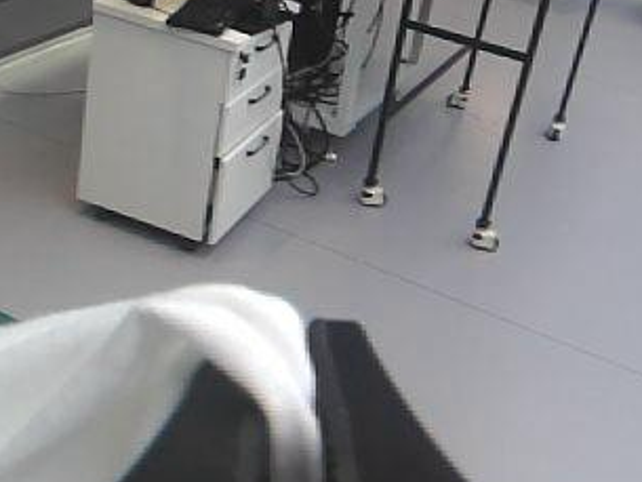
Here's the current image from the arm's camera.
[request] Find the distance between the spot at <127, 257> and the camera. A rough figure will do. Reply in plain English.
[reply] Roughly 2.2m from the viewpoint.
[request] Find the distance between the spot at <108, 127> and the camera. A rough figure will do. Reply in plain English.
[reply] Roughly 2.1m from the viewpoint.
[request] Find the distance between the spot at <194, 196> and the camera. A rough figure will do. Reply in plain English.
[reply] Roughly 2.1m from the viewpoint.
[request] Find the distance between the spot at <99, 139> and the camera. A rough figure will do. Reply in plain English.
[reply] Roughly 2.2m from the viewpoint.
